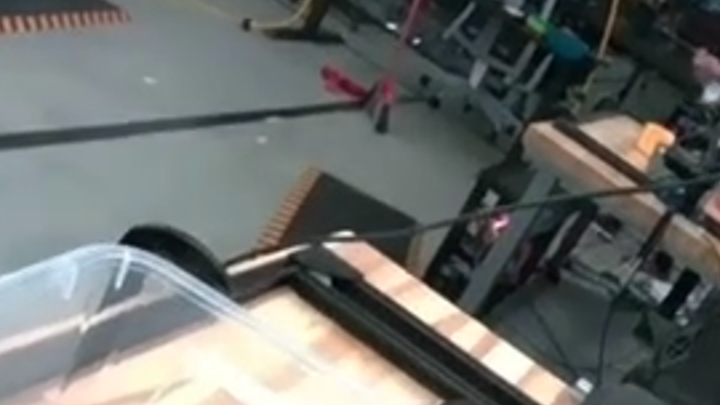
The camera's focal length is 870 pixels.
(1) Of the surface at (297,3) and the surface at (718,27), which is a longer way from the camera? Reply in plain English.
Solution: Probably the surface at (297,3).
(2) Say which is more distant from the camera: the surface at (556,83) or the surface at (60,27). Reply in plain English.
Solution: Probably the surface at (556,83).
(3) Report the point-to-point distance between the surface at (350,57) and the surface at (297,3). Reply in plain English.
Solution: About 0.49 m, straight-line.
